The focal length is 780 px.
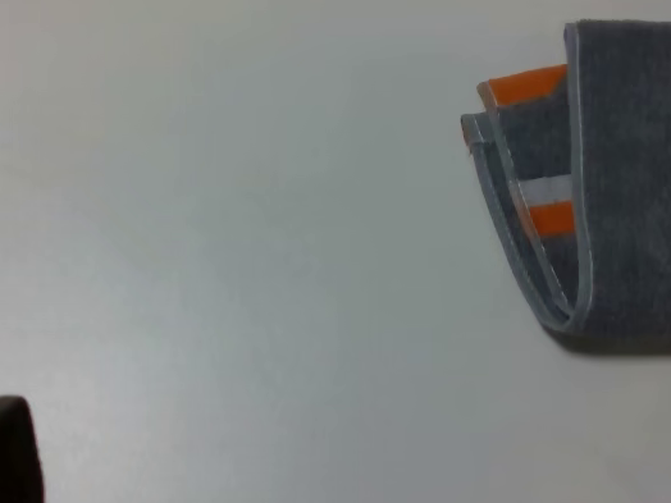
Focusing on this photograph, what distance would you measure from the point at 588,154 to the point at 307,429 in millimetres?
174

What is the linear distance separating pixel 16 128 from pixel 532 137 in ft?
0.842

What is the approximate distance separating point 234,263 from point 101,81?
0.128 meters

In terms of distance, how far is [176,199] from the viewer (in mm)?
380

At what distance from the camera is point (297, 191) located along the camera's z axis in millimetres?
385

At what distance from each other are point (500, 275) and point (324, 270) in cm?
8.3

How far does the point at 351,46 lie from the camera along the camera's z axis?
1.395 ft

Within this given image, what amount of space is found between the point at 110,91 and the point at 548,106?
0.222m

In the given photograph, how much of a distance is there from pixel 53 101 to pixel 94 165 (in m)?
0.046

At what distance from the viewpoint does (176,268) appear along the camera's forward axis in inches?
14.35

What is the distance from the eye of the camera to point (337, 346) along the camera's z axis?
351mm

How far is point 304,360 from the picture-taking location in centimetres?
34.7

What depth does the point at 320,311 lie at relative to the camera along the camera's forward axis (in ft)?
1.174

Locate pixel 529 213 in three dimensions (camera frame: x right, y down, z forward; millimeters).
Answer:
(88, -18, 357)

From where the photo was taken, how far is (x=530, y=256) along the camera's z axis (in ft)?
1.176

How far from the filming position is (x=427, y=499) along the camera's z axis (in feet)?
1.059

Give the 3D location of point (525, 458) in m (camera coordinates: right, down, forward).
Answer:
(0.080, 0.087, 0.333)

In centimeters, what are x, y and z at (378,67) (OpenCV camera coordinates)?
(2.3, -10.0, 42.0)
